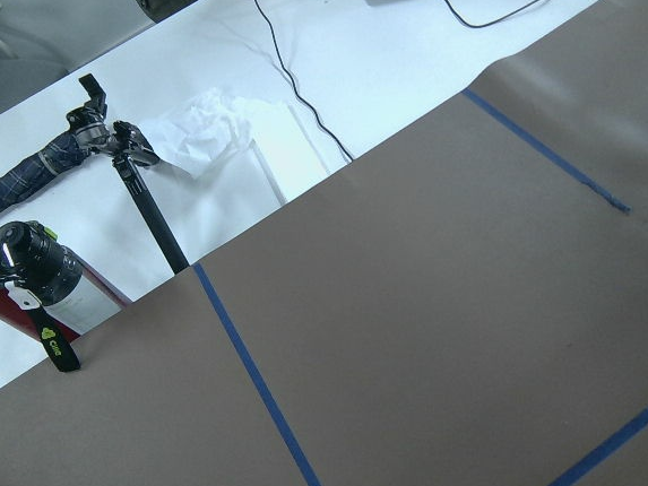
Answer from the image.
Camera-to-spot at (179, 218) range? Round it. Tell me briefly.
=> Maybe 79 centimeters.
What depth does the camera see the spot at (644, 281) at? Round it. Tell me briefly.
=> Looks like 49 centimeters.
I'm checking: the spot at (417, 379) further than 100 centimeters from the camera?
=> No.
